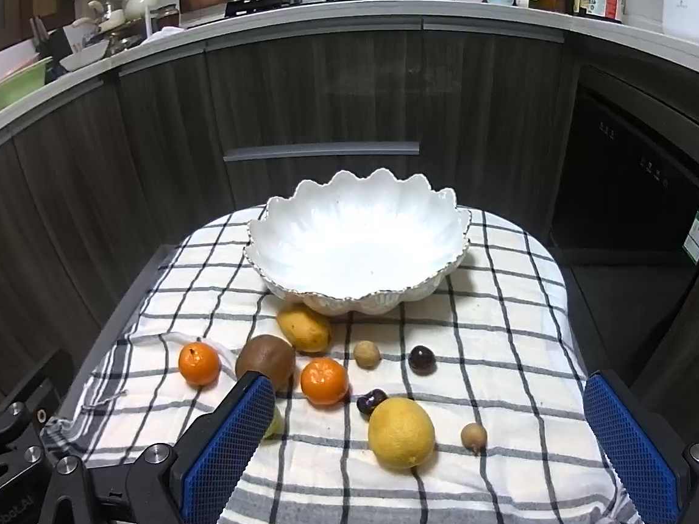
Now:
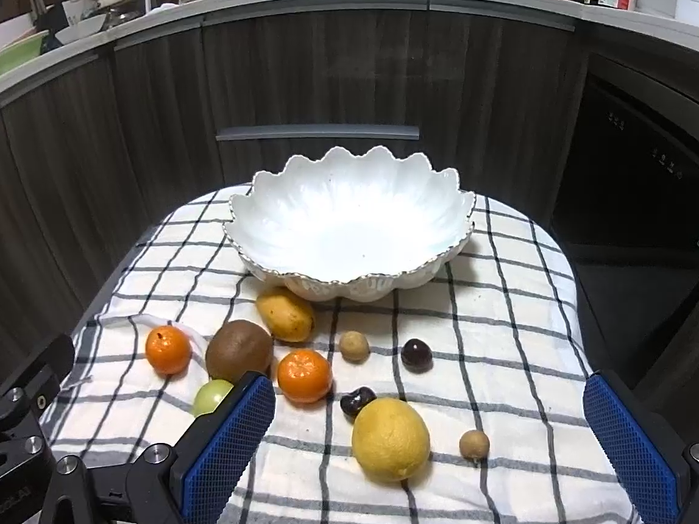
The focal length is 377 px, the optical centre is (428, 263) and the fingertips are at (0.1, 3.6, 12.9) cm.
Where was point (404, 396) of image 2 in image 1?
[412, 396]
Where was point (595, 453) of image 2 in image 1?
[584, 442]
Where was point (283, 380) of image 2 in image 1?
[306, 386]
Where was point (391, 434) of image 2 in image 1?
[401, 428]
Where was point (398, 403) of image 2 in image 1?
[407, 401]
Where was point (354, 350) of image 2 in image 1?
[367, 357]
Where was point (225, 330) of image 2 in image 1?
[252, 344]
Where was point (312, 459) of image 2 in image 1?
[334, 453]
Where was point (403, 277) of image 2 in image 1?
[407, 292]
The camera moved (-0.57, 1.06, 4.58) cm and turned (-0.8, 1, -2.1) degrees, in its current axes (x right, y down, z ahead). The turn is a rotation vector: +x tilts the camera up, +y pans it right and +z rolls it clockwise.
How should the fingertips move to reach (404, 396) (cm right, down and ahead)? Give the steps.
Match in image 1: (412, 396)
Lens distortion: small
Without the rotation = (412, 396) rotated by (0.8, -1, 2.1) degrees = (401, 389)
Shift in y = 389 - 396 = -7 px, too small to triangulate
Depth by eye: about 30.8 cm
Right of the camera: about -2.0 cm
Down from the camera: about 11.4 cm
From the fingertips = (right, down, depth) - fingertips = (-2.0, 11.4, 30.8) - (0.1, 3.6, 12.9) = (-2.1, 7.8, 17.9) cm
Between the fingers? no
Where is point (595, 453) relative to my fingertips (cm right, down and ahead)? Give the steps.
Match in image 1: (584, 442)
Lens distortion: too large to triangulate
Depth by eye: about 26.6 cm
Right of the camera: about 14.1 cm
Down from the camera: about 16.0 cm
From the fingertips = (right, down, depth) - fingertips = (14.1, 16.0, 26.6) - (0.1, 3.6, 12.9) = (14.0, 12.4, 13.7) cm
Between the fingers? no
